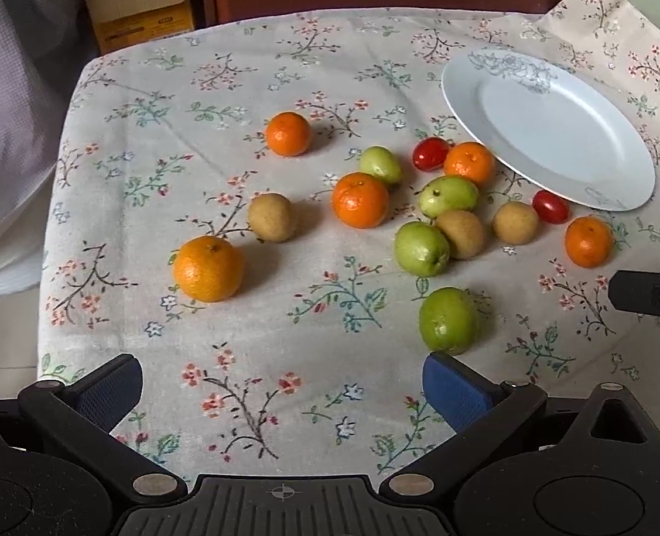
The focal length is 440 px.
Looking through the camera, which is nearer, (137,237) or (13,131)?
(137,237)

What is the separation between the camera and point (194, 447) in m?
0.176

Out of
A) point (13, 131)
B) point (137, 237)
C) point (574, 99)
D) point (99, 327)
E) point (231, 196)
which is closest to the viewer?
point (99, 327)

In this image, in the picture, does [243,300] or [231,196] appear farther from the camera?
[231,196]

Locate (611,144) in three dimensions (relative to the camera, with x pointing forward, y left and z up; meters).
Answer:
(0.324, -0.257, 0.106)

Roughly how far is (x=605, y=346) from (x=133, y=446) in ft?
0.842

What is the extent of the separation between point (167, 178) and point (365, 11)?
278mm

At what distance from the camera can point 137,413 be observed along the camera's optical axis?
0.591 ft

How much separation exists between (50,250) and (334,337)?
0.180m

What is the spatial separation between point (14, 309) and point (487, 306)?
652mm

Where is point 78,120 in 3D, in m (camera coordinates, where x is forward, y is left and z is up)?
(0.293, 0.199, 0.118)

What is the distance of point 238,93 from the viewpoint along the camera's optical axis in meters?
0.323

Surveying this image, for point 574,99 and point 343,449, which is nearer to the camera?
point 343,449

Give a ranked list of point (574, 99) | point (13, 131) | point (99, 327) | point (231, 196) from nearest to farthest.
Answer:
point (99, 327), point (231, 196), point (574, 99), point (13, 131)

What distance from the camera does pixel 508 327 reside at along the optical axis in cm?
22.4

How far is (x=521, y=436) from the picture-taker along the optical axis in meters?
0.081

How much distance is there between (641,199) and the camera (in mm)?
274

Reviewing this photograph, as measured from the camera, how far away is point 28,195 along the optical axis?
18.17 inches

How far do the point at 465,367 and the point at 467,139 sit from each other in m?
0.229

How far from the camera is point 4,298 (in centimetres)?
55.1

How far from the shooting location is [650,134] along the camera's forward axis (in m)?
0.356

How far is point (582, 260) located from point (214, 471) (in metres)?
0.238

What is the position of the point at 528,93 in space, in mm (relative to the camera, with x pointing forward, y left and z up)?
(352, -187, 157)
